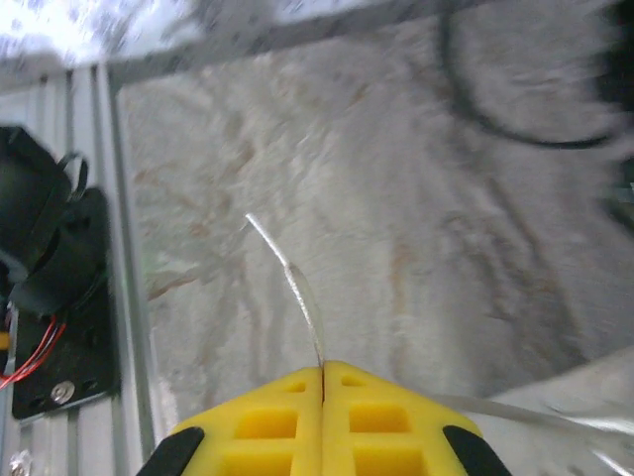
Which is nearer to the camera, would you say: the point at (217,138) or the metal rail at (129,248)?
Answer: The metal rail at (129,248).
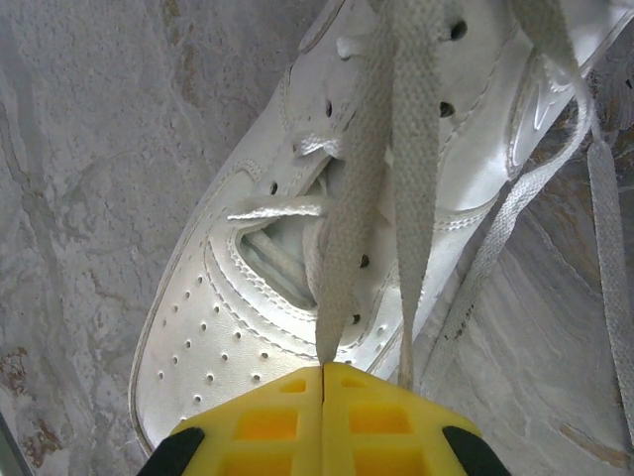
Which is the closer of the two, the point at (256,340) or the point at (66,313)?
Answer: The point at (256,340).
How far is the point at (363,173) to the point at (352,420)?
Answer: 49 millimeters.
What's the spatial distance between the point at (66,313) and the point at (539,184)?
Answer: 219 millimeters.
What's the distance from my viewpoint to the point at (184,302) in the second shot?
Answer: 116 millimeters.
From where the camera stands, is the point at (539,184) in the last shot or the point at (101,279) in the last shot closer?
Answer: The point at (539,184) in the last shot.
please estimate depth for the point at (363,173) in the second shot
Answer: 83 millimeters.
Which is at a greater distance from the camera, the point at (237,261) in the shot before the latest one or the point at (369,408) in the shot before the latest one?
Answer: The point at (237,261) in the shot before the latest one.
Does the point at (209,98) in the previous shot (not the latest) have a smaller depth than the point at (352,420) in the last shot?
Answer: No.
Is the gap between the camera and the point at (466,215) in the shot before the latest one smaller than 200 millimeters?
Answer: No.
